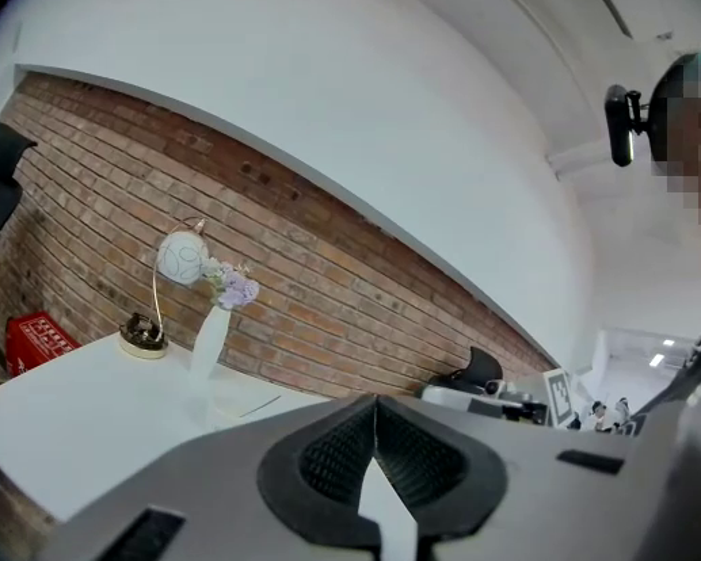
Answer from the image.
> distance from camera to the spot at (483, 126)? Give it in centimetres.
81 cm or so.
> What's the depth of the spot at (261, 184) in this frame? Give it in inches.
26 in from the camera.
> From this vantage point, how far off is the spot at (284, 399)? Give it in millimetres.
The spot at (284, 399) sits about 613 mm away.
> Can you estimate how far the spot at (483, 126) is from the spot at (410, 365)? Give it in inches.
They're about 51 in apart.
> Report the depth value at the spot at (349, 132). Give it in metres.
The camera is 0.60 m from the spot at (349, 132).
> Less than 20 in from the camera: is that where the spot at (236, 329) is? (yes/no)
no
